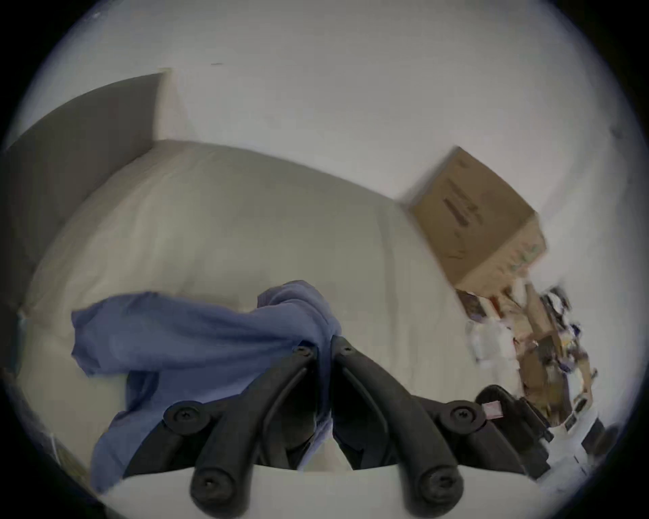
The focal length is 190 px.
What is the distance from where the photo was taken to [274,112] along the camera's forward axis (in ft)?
2.143

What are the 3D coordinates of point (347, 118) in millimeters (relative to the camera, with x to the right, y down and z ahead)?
(100, -633, 706)

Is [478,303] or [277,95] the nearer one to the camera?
[277,95]

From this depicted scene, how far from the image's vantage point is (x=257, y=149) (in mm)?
774

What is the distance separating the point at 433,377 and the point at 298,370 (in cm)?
50.9

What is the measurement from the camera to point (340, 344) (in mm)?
96

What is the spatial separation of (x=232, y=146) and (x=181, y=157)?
0.261 metres

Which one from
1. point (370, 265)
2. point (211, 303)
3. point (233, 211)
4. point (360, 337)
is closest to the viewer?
point (211, 303)

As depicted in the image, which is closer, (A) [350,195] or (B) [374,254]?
(B) [374,254]

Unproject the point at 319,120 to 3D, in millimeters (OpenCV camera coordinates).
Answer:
(-24, -620, 705)

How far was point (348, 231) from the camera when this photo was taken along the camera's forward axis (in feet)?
2.089

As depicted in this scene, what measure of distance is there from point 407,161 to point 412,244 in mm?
470

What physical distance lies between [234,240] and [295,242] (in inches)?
6.26

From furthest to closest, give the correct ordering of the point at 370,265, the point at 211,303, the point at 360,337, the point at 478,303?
the point at 478,303, the point at 370,265, the point at 360,337, the point at 211,303

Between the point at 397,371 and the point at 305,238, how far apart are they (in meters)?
0.417

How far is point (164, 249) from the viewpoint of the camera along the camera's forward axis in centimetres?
32.8

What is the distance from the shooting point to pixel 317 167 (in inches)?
34.59

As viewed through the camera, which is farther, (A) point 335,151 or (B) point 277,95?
(A) point 335,151

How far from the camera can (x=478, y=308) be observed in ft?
2.398

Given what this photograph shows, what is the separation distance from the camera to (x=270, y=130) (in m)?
0.715

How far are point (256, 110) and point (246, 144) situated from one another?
0.173m

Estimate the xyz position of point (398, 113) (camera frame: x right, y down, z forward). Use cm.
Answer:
(34.2, -68.1, 67.7)

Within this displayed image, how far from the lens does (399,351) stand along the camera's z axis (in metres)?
0.410
